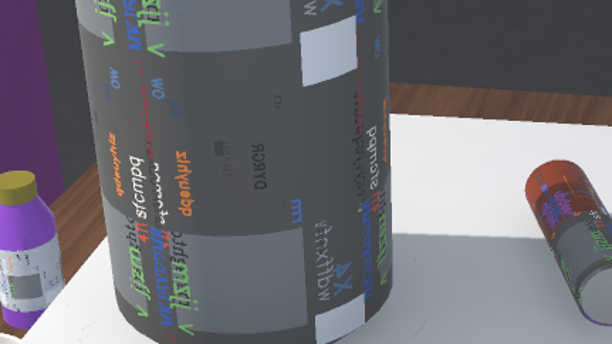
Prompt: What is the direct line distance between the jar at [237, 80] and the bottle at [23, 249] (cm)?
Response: 58.3

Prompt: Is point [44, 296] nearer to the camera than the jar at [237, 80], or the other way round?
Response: jar at [237, 80]

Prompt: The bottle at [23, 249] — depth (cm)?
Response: 86.0

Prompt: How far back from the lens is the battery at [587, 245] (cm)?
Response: 37.0

